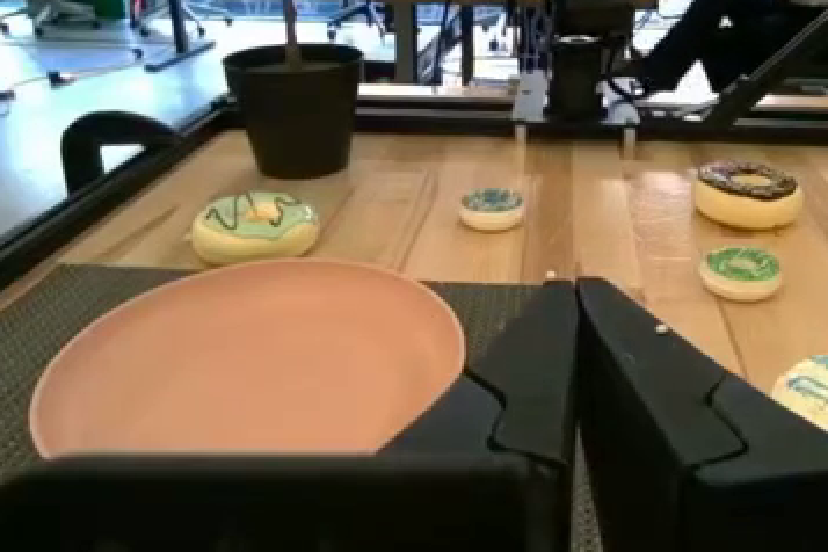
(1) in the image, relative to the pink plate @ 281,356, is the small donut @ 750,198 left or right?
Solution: right
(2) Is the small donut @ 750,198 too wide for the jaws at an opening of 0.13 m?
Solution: nope
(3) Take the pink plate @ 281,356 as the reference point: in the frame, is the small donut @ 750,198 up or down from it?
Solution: up
